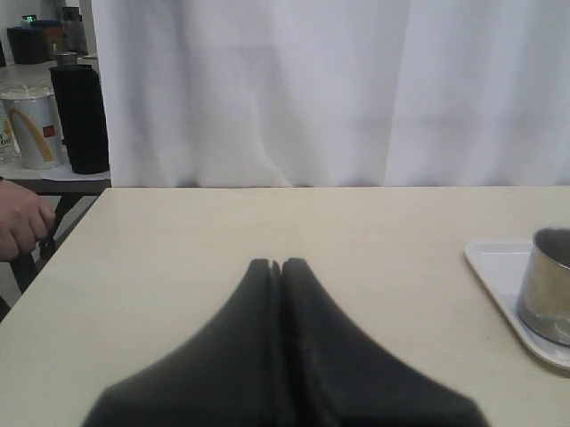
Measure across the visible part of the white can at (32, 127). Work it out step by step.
Real span ≈ 14.8 cm
Opposite edges: (25, 92), (41, 169)
Span in pixels = √((41 - 25)² + (169 - 92)²) = 79 px
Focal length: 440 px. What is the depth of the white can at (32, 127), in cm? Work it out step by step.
Distance from the camera = focal length × real span / span in pixels = 440 × 14.8 / 79 = 82.4 cm
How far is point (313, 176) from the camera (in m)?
0.684
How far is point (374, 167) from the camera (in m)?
0.680
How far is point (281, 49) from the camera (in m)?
0.597
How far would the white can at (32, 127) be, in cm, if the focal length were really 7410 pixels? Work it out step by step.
Distance from the camera = focal length × real span / span in pixels = 7410 × 14.8 / 79 = 1388.2 cm
